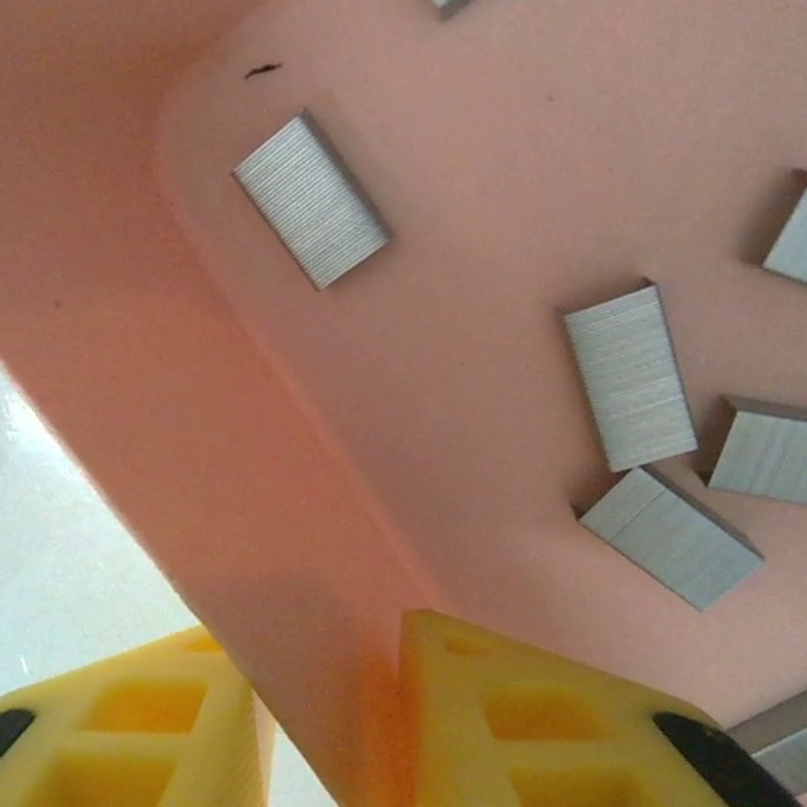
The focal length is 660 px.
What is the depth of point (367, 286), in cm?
9.6
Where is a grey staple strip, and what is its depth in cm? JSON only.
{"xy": [295, 177], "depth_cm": 8.8}
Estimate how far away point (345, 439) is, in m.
0.105
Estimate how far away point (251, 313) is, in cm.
9.9
